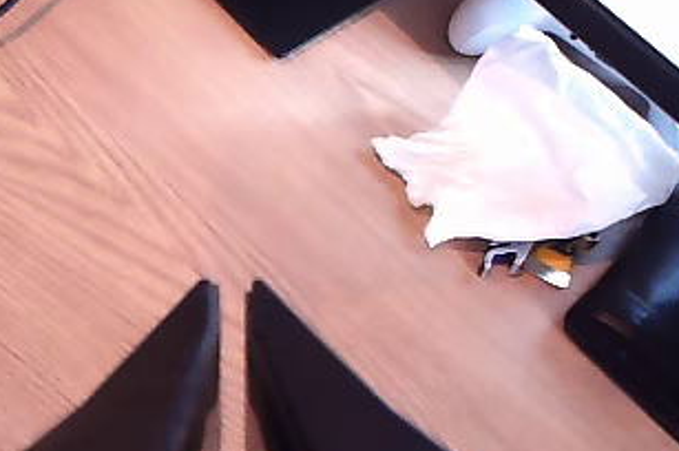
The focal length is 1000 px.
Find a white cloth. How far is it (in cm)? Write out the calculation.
Pixel: (538, 155)
Endpoints: (428, 243), (614, 96)
Apparent span = sqrt((614 - 428)^2 + (243 - 96)^2) = 237 px
True span: about 11.1 cm
Distance from the camera = focal length * true span / apparent span = 1000 * 11.1 / 237 = 46.8 cm
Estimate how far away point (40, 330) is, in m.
0.401
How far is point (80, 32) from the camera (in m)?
0.501
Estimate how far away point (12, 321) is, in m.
0.400
